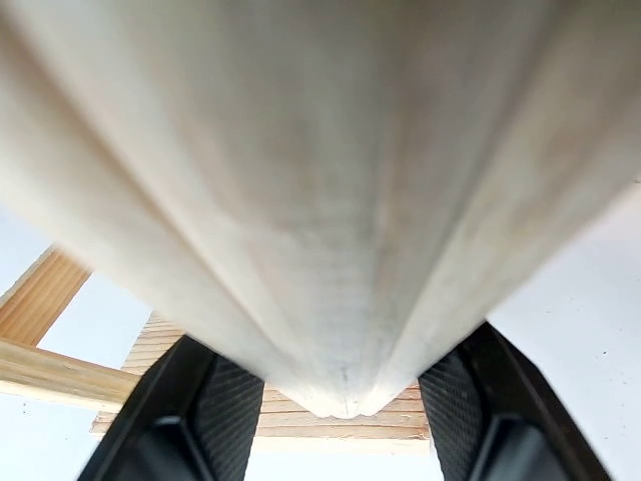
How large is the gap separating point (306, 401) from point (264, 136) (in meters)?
0.069

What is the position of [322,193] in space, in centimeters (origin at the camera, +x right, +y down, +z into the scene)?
(-0.1, -0.9, 4.3)

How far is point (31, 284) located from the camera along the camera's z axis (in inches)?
5.35

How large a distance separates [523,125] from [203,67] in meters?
0.041

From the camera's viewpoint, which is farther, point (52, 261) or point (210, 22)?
point (52, 261)

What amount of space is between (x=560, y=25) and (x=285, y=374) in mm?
75

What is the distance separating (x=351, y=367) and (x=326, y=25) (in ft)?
0.194

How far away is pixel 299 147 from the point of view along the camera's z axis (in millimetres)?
40

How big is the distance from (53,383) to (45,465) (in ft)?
0.546

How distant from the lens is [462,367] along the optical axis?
0.061 metres

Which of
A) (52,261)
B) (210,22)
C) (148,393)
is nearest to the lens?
(210,22)

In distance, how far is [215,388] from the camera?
0.061 metres

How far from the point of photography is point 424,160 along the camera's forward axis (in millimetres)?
41

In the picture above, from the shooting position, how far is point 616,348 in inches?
7.88

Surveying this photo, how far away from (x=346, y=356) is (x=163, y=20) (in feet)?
0.196

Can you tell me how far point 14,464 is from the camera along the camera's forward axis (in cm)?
21.2

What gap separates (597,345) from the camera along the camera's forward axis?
0.204 m

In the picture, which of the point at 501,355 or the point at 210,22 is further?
the point at 501,355

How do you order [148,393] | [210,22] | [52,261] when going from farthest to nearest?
[52,261] → [148,393] → [210,22]

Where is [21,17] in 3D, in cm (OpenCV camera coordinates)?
(-3.6, -2.9, 3.4)

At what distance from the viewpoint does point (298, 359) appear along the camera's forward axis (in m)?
0.065

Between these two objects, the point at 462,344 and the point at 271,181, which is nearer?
the point at 271,181

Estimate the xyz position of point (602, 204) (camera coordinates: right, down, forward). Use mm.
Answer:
(51, -11, 57)
